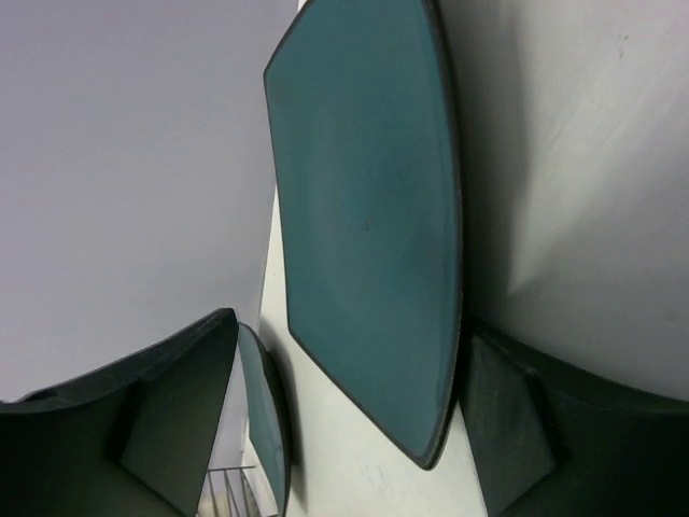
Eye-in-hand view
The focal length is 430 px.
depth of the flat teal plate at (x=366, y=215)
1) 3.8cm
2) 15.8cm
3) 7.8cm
2) 15.8cm
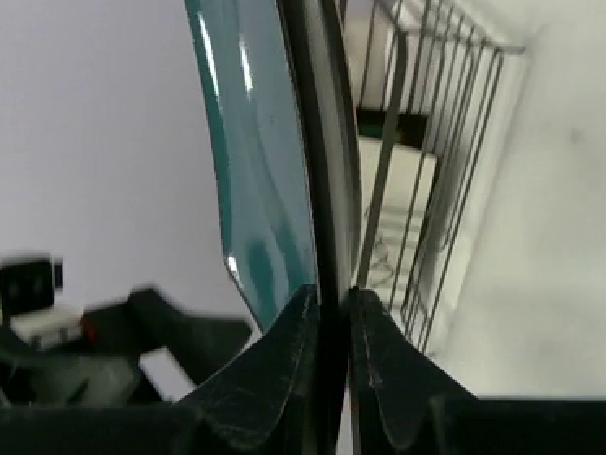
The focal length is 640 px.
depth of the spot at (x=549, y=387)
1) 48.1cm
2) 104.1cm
1) 48.1cm
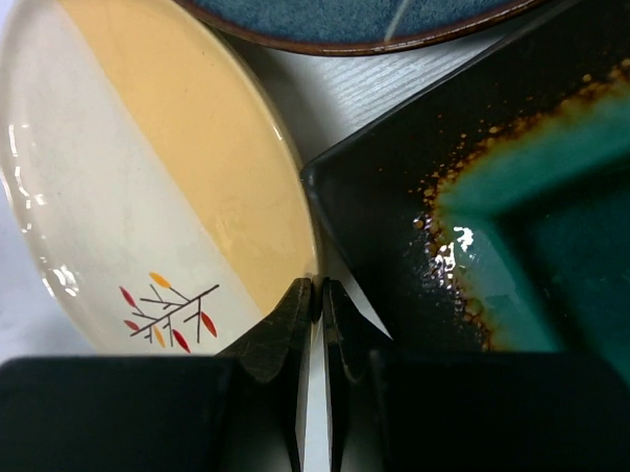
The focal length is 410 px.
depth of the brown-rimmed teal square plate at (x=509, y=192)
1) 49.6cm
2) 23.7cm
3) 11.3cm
3) 11.3cm
